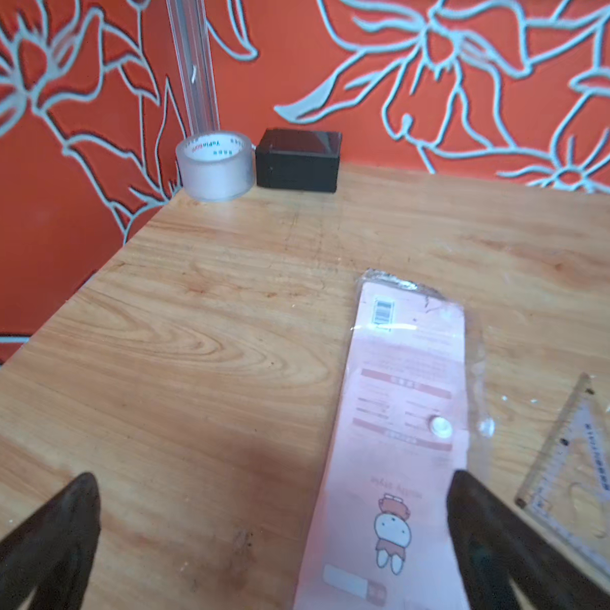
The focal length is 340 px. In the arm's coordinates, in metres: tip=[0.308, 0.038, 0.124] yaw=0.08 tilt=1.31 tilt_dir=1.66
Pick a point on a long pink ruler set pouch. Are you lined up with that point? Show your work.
Long pink ruler set pouch: pixel (400, 422)
Going straight down, the gripper lands at: (278, 581)
Error right in the image ≈ 0.079 m
Error up in the image ≈ 0.073 m
Image right, in the arm's axes = (cos(yaw), sin(yaw)) = (cos(0.08), sin(0.08)) = (0.997, 0.080)
Image up, in the arm's axes = (-sin(yaw), cos(yaw)) = (-0.080, 0.997)
Move = error right * image right + error up * image up = 0.079 * (0.997, 0.080) + 0.073 * (-0.080, 0.997) = (0.073, 0.079) m
Goal = tip + move = (0.308, 0.038) + (0.073, 0.079) = (0.381, 0.117) m
Distance to move = sqrt(0.073^2 + 0.079^2) = 0.108 m
Lined up (within 0.02 m)? 0.108 >= 0.02, so no
